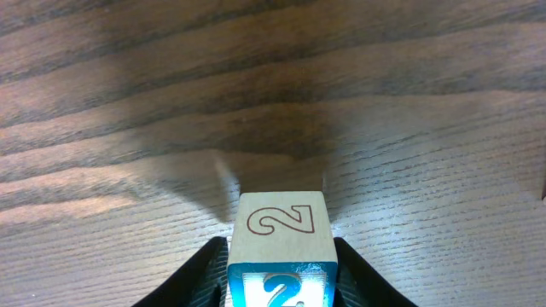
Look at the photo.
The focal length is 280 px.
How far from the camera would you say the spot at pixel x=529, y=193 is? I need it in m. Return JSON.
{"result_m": 0.097}

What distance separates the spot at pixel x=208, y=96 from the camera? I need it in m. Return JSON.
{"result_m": 0.082}

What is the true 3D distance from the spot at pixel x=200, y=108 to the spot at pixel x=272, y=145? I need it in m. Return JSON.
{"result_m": 0.025}

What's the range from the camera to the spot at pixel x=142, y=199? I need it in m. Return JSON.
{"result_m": 0.101}

